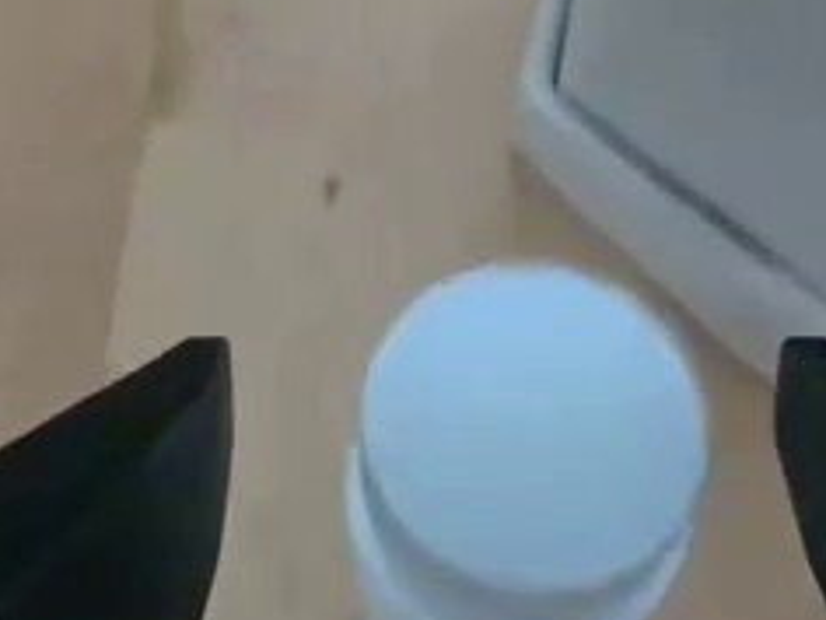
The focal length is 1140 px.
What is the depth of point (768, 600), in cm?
16.9
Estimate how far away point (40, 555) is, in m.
0.065
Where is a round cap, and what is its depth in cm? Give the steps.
Pixel: (530, 397)
Edges: (362, 427), (705, 427)
Size in the image = 705 - 362 = 343 px
True size ≈ 3.5 cm
Distance from the camera = focal length · true size / size in the image = 1140 · 3.5 / 343 = 11.6 cm
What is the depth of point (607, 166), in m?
0.189
